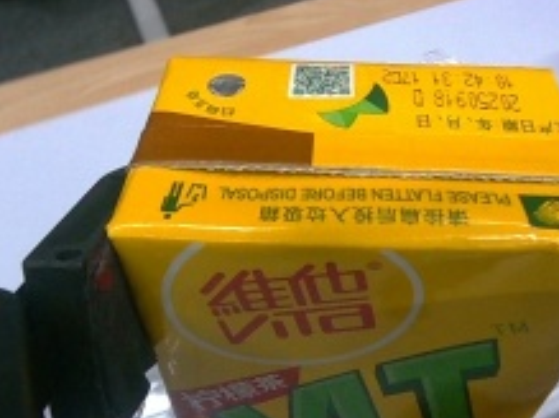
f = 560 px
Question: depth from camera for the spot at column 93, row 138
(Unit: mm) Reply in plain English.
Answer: Estimated at 328 millimetres.

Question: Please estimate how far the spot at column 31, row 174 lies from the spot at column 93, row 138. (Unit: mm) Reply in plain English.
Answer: ~39 millimetres

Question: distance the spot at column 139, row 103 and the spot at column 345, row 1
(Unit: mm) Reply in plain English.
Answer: About 199 millimetres, straight-line.

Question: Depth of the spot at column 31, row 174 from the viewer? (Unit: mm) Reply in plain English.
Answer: The spot at column 31, row 174 sits about 311 millimetres away.

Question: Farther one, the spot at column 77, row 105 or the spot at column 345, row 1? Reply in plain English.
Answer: Probably the spot at column 345, row 1.

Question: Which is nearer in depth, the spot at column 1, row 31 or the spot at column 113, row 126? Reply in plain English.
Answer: The closer one is the spot at column 113, row 126.

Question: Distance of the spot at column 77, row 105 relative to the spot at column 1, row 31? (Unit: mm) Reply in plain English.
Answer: Around 1366 millimetres.

